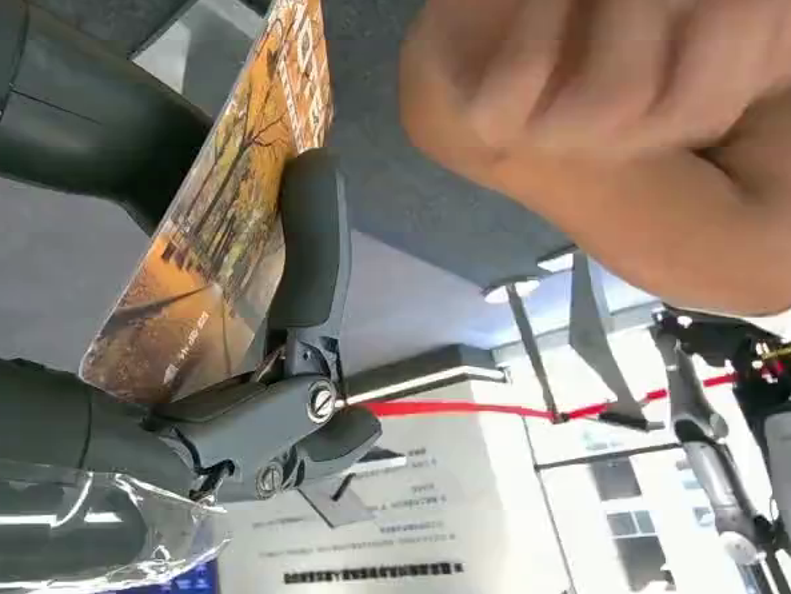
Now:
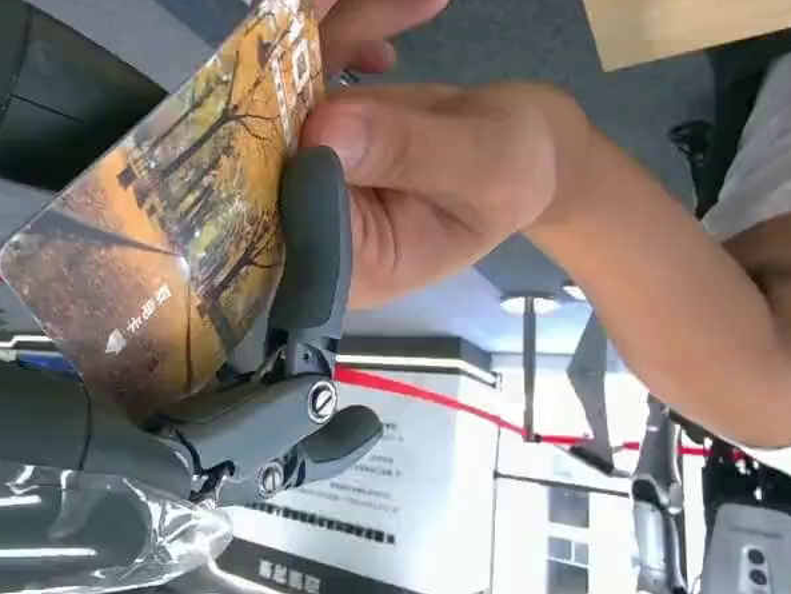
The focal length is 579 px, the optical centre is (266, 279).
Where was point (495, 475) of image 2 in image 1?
[536, 470]
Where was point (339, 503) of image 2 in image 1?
[395, 547]
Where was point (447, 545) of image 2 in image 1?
[515, 555]
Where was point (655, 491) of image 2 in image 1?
[698, 428]
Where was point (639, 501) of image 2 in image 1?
[686, 442]
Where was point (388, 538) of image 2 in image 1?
[455, 567]
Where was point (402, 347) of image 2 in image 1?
[405, 371]
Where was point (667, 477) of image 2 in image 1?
[703, 410]
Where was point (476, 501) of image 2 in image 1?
[527, 500]
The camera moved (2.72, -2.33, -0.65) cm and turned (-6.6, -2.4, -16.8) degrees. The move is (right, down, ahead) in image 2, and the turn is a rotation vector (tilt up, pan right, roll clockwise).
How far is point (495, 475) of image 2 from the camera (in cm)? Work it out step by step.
Match in image 1: (536, 470)
Lens distortion: small
With the camera's turn undone = (536, 470) rotated by (6.6, 2.4, 16.8) degrees = (498, 473)
Shift in x = 498 - 495 = 3 px, too small to triangulate
Depth by eye ≈ 490.5 cm
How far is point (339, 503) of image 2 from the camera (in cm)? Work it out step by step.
Match in image 1: (395, 547)
Lens distortion: small
With the camera's turn undone = (395, 547) rotated by (6.6, 2.4, 16.8) degrees = (343, 500)
Shift in x = 343 - 339 = 4 px, too small to triangulate
Depth by eye ≈ 489.6 cm
